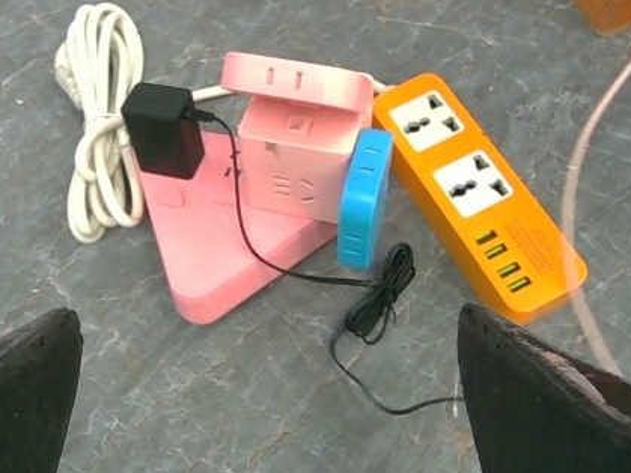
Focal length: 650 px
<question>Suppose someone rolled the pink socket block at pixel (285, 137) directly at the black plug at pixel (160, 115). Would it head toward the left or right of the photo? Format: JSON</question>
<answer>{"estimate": "left"}</answer>
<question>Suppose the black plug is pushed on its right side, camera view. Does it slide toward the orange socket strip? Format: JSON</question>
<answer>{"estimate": "no"}</answer>
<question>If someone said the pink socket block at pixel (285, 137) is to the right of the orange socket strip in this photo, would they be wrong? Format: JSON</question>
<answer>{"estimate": "yes"}</answer>
